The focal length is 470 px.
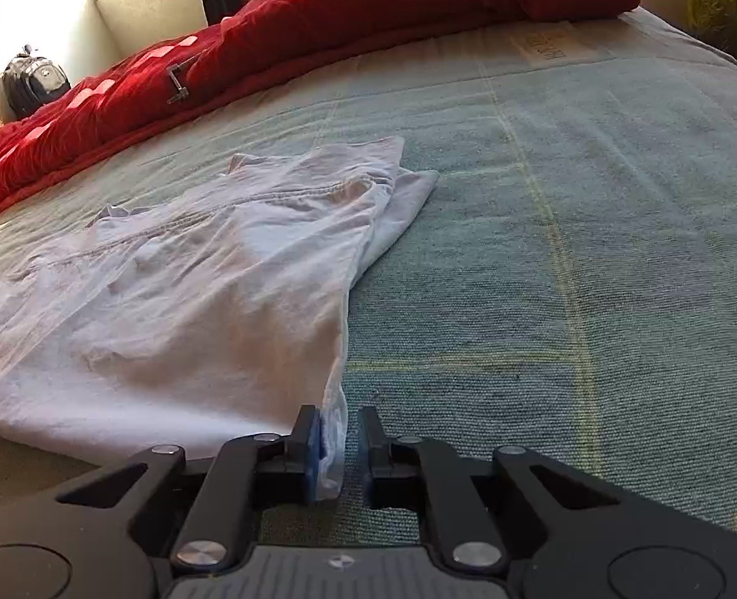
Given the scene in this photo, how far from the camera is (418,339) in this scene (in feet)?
0.651

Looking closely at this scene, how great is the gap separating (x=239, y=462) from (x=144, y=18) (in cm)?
279.5

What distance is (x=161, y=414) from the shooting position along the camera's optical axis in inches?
6.84

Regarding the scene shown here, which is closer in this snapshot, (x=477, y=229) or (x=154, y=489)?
(x=154, y=489)

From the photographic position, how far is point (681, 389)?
14.2cm

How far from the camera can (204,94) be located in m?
0.657

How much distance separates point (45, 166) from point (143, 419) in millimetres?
906

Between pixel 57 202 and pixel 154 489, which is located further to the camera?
pixel 57 202

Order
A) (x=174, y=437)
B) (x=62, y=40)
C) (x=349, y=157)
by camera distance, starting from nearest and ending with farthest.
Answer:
(x=174, y=437), (x=349, y=157), (x=62, y=40)

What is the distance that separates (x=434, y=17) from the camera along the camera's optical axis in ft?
1.853

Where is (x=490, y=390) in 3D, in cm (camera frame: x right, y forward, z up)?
(4.6, 17.0, -3.4)

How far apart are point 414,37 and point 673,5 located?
2.078m

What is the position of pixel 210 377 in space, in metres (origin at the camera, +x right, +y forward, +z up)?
(-0.070, 0.198, -0.035)

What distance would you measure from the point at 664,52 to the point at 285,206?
17.52 inches

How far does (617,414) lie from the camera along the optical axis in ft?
0.479

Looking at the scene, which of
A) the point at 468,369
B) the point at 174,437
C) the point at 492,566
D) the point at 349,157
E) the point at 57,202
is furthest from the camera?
the point at 57,202

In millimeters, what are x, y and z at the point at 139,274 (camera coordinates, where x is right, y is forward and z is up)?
(-156, 291, 18)

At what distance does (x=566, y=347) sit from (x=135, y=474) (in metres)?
0.158

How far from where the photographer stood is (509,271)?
21.3cm

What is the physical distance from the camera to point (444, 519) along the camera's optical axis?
6.5cm

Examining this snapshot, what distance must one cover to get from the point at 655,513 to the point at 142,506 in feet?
0.273

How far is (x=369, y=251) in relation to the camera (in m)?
0.237

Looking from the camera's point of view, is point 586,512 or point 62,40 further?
point 62,40
